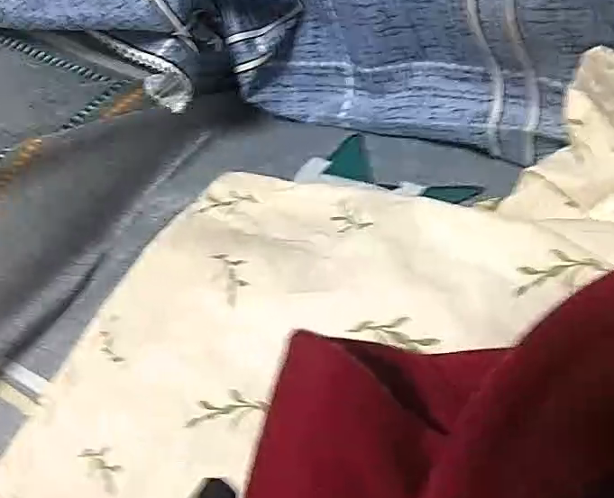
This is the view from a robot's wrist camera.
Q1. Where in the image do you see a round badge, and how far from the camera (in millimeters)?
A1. Not in frame

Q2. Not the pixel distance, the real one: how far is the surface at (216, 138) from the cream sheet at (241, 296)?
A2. 116 millimeters

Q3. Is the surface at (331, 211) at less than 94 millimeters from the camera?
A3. No

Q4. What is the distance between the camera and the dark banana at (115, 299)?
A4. Not found

